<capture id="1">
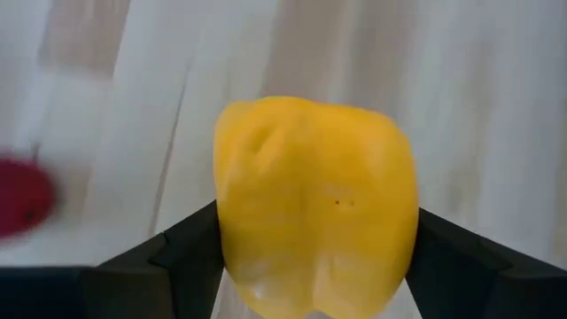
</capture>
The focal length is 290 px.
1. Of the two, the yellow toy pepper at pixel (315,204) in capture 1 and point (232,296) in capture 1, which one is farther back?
point (232,296) in capture 1
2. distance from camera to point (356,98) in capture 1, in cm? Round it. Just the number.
16
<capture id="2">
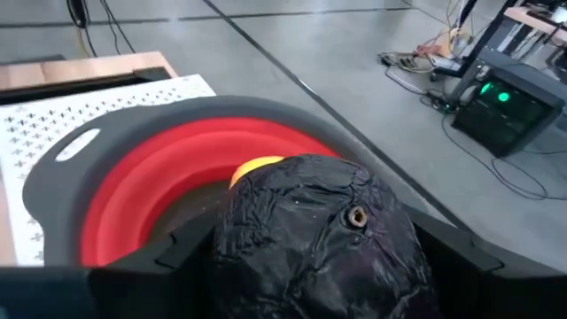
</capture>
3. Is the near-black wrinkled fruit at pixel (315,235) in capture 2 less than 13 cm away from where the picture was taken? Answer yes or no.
Yes.
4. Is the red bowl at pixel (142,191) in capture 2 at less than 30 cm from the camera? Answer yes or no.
Yes.
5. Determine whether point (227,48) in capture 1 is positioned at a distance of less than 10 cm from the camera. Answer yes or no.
No.
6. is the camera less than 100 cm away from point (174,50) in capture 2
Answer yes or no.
No.
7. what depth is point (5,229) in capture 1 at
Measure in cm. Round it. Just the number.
13
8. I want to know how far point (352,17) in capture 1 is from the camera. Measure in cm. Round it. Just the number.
17
